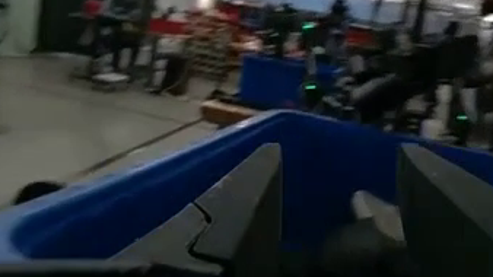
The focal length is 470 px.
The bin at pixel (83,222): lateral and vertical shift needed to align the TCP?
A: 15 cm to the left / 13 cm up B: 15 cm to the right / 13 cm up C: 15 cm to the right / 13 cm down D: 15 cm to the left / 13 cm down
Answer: D
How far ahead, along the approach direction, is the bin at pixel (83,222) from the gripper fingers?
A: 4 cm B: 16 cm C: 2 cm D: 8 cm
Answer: B
